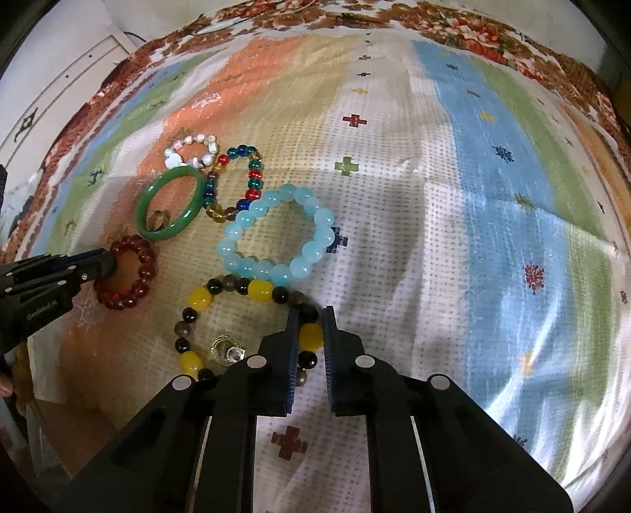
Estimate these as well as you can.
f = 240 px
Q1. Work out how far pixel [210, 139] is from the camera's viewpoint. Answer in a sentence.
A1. From the viewpoint of this photo, pixel [210, 139] is 19.3 cm away.

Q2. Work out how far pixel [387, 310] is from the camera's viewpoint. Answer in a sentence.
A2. From the viewpoint of this photo, pixel [387, 310] is 11.9 cm away.

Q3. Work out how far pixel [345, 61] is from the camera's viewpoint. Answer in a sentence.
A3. From the viewpoint of this photo, pixel [345, 61] is 24.3 cm away.

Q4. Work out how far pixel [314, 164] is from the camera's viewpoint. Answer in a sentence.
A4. From the viewpoint of this photo, pixel [314, 164] is 16.2 cm away.

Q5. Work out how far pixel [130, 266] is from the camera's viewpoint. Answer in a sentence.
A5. From the viewpoint of this photo, pixel [130, 266] is 15.2 cm away.

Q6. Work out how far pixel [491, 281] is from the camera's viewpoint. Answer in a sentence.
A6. From the viewpoint of this photo, pixel [491, 281] is 11.6 cm away.

